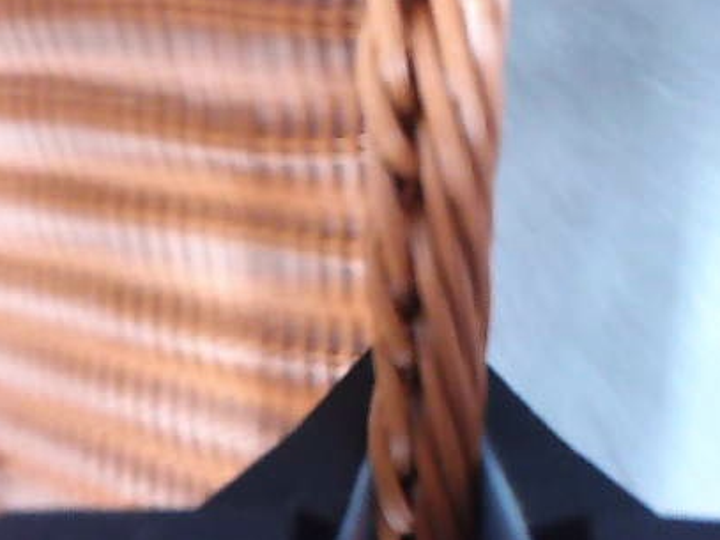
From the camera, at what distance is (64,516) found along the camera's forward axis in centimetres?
6.1

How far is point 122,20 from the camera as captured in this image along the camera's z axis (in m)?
0.185

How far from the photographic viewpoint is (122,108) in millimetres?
192

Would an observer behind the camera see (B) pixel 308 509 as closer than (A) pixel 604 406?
Yes

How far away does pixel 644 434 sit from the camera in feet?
0.632

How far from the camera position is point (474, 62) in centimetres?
8.0

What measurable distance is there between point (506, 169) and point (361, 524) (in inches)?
4.42

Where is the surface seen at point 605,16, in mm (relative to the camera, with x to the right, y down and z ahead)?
(51, -53, 159)

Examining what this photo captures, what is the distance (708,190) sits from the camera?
166 mm

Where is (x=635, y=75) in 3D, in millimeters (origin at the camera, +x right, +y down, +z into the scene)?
(58, -41, 162)

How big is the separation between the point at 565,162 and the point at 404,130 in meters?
0.096

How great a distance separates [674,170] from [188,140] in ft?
0.362

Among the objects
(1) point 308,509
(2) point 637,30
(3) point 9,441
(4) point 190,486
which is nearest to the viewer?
(1) point 308,509

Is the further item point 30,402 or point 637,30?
point 30,402

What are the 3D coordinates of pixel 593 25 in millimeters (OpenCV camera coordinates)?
(49, -51, 160)

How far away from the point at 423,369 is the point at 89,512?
0.132ft

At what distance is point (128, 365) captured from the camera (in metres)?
0.215

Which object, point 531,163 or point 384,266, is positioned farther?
point 531,163

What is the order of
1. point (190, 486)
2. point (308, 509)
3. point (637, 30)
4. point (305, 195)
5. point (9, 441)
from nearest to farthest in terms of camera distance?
point (308, 509), point (637, 30), point (305, 195), point (190, 486), point (9, 441)

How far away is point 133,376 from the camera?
215 mm

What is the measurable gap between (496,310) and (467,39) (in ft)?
0.391

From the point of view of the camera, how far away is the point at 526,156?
0.175 meters
